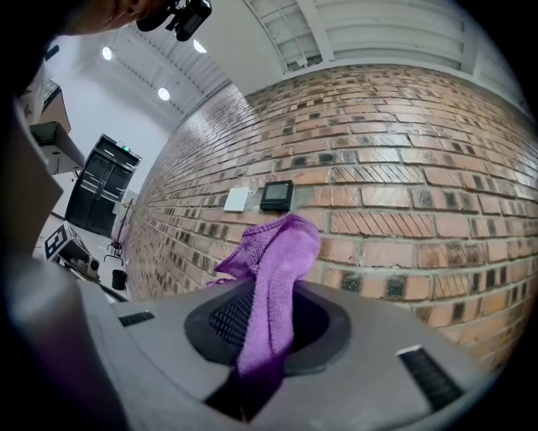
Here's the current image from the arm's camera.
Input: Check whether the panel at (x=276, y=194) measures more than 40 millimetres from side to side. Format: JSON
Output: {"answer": true}
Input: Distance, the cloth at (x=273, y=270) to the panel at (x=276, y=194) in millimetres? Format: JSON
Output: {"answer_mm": 274}
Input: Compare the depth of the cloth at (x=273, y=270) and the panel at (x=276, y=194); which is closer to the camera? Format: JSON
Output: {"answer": "cloth"}
